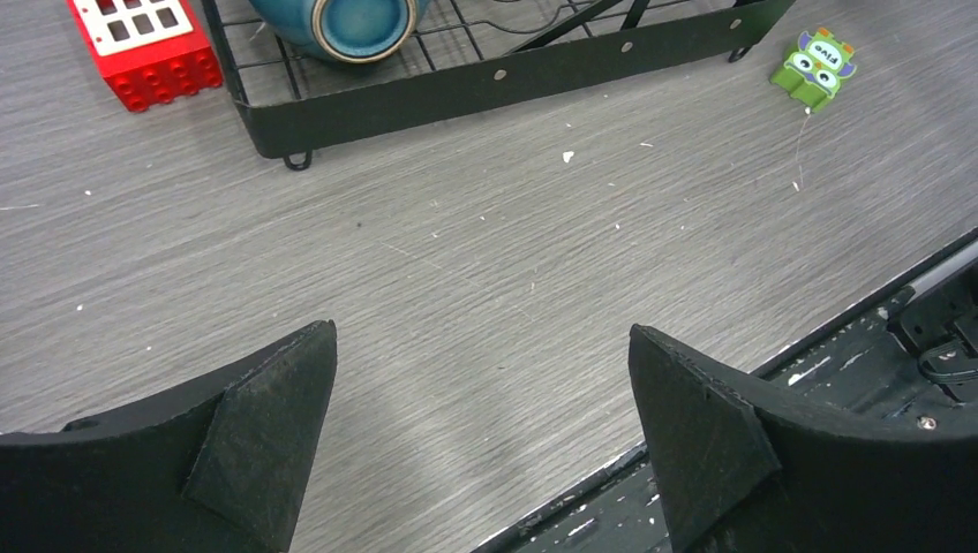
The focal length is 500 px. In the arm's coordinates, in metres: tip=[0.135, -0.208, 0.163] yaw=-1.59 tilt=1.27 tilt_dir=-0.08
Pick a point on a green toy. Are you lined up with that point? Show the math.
Green toy: pixel (817, 68)
Spot straight below the gripper: (434, 410)
Gap right in the picture ≈ 0.300 m
Gap up in the picture ≈ 0.278 m
Picture right, in the arm's axes = (cos(yaw), sin(yaw)) = (cos(-1.59), sin(-1.59)) = (-0.019, -1.000)
Picture up, in the arm's axes = (-sin(yaw), cos(yaw)) = (1.000, -0.019)
Move = gap right · picture right + gap up · picture up = 0.300 · (-0.019, -1.000) + 0.278 · (1.000, -0.019) = (0.272, -0.305) m
New position = tip + move = (0.135, -0.208) + (0.272, -0.305) = (0.407, -0.513) m
Distance to move = √(0.272² + (-0.305)²) = 0.409 m
Lined up (within 0.02 m)? 0.409 ≥ 0.02, so no
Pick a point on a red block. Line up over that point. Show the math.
Red block: pixel (144, 37)
Spot straight below the gripper: (434, 410)
Gap right in the picture ≈ -0.190 m
Gap up in the picture ≈ 0.212 m
Picture right, in the arm's axes = (cos(yaw), sin(yaw)) = (cos(-1.59), sin(-1.59)) = (-0.019, -1.000)
Picture up, in the arm's axes = (-sin(yaw), cos(yaw)) = (1.000, -0.019)
Move = gap right · picture right + gap up · picture up = -0.190 · (-0.019, -1.000) + 0.212 · (1.000, -0.019) = (0.216, 0.186) m
New position = tip + move = (0.135, -0.208) + (0.216, 0.186) = (0.351, -0.022) m
Distance to move = √(0.216² + 0.186²) = 0.285 m
Lined up to begin with (within 0.02 m)? 0.285 ≥ 0.02, so no
